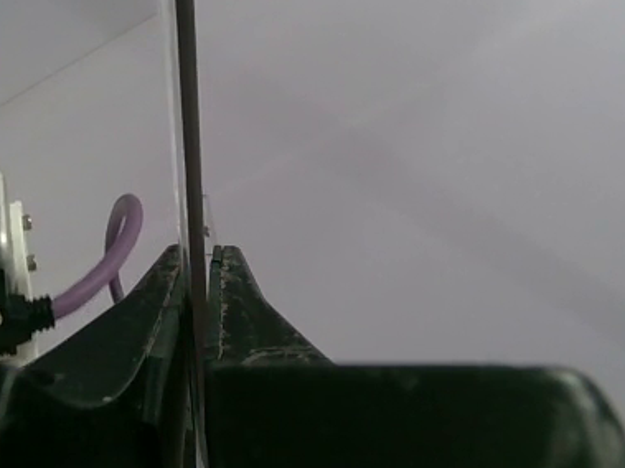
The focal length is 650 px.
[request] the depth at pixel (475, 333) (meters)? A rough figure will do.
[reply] 0.76 m
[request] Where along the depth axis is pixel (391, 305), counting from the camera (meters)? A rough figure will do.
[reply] 0.77 m
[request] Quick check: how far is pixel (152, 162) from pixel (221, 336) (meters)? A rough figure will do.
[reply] 0.74 m
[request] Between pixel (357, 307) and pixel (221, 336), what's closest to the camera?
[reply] pixel (221, 336)
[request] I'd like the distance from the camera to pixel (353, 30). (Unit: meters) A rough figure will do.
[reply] 0.79 m
